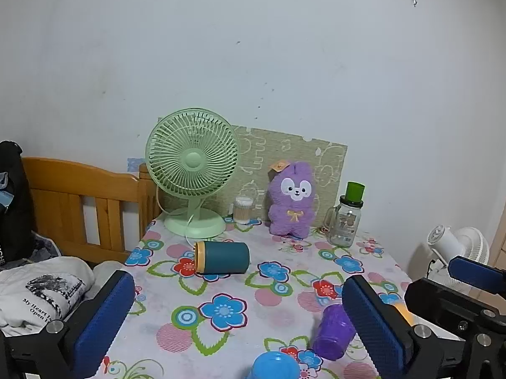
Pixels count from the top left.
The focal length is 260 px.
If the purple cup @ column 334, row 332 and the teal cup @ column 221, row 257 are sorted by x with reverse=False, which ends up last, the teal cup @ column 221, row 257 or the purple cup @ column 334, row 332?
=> the purple cup
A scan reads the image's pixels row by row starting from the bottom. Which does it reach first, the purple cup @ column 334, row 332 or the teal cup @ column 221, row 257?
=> the purple cup
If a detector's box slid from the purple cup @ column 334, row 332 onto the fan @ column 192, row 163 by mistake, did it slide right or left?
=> left
